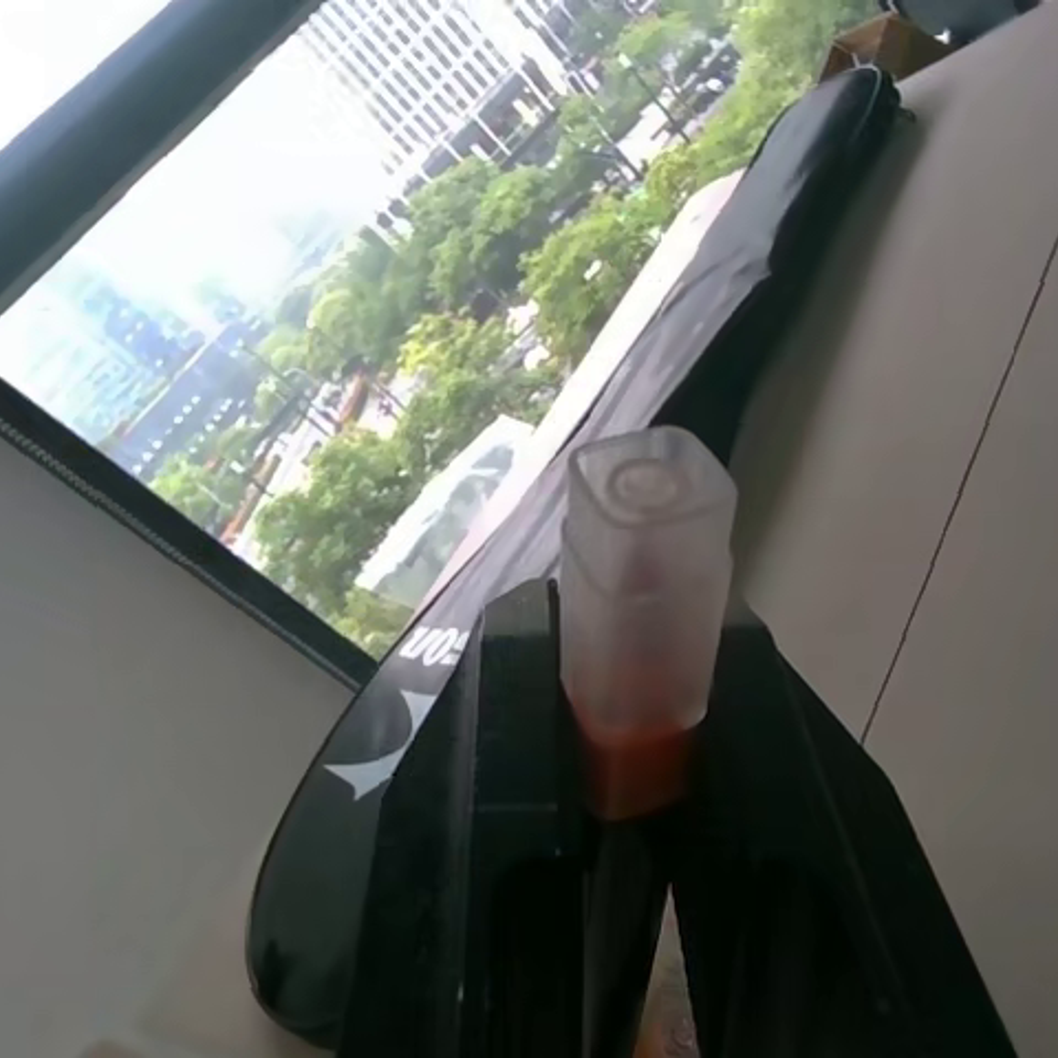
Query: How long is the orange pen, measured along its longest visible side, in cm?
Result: about 3 centimeters
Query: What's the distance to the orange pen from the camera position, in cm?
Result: about 6 centimeters
